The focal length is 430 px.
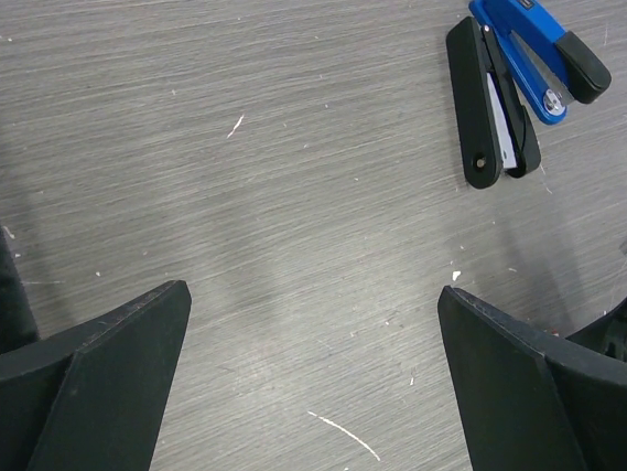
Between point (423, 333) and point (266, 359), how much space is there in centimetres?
14.6

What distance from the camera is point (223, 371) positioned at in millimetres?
344

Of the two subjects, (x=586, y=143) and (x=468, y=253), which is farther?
(x=586, y=143)

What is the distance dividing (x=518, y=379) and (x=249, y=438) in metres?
0.303

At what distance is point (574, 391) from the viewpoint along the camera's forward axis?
7.0 centimetres

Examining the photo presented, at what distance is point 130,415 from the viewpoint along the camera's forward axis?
10.4cm

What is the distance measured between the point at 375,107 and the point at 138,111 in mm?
205

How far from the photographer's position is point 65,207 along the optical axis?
1.067 feet

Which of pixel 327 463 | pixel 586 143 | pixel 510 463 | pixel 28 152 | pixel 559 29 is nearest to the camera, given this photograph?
pixel 510 463

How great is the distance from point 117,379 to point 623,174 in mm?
552

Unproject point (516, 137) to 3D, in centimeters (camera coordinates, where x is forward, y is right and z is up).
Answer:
(40.9, 19.4, 9.4)

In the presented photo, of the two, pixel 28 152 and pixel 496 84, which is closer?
pixel 28 152

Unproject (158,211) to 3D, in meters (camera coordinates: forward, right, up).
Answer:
(0.342, -0.123, 0.019)

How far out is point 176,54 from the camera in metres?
0.357

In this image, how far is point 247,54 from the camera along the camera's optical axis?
37.3 cm

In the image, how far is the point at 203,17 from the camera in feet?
1.199

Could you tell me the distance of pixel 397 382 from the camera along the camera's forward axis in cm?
38.2

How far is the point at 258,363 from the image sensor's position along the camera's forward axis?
1.154ft

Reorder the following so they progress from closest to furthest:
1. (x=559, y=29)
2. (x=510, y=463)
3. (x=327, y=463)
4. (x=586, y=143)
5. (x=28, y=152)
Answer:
(x=510, y=463), (x=28, y=152), (x=327, y=463), (x=559, y=29), (x=586, y=143)

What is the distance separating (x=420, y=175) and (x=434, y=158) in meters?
0.024

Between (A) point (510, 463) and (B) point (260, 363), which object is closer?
(A) point (510, 463)

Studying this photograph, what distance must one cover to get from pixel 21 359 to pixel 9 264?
0.919 feet

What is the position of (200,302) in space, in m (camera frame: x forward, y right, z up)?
(0.344, -0.090, -0.054)
